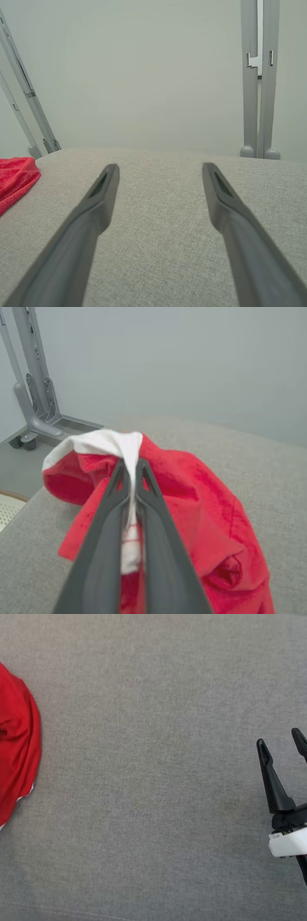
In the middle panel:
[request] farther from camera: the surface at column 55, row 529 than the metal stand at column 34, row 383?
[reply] no
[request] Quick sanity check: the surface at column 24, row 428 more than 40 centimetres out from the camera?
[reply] yes
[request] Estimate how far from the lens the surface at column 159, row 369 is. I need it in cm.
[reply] 63.4 centimetres
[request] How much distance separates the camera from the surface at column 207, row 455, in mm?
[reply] 305 millimetres
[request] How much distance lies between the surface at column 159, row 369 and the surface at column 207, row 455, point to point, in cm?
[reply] 42.9 centimetres
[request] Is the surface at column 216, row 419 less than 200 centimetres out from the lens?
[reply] yes
